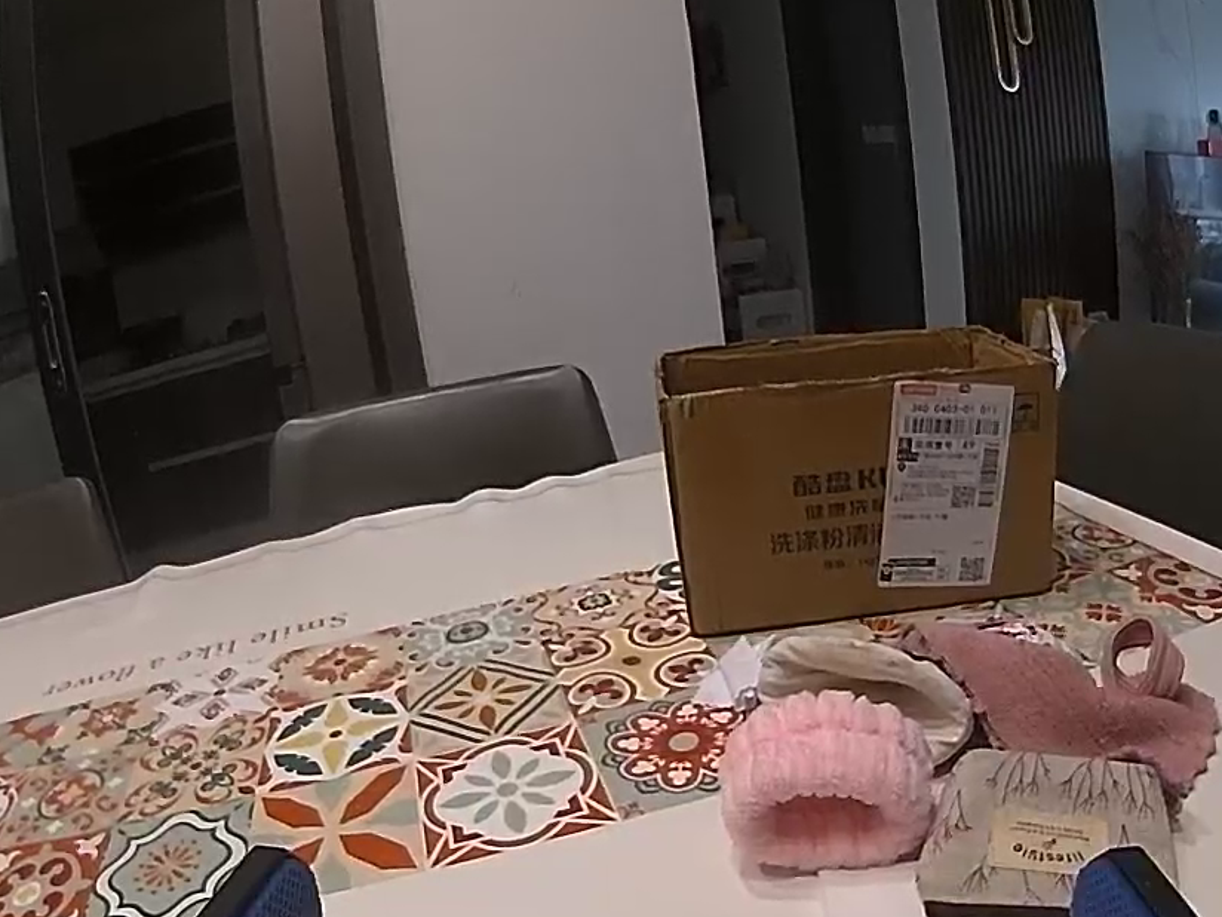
If you rescaled a life-size picture of the brown cardboard box at 792,500 to the real size of the pink fuzzy cloth at 825,775, would it get smaller?
a) yes
b) no
a) yes
Which would take more copies to span the length of a table: the pink fuzzy cloth at 825,775 or the brown cardboard box at 792,500?
a) the pink fuzzy cloth
b) the brown cardboard box
a) the pink fuzzy cloth
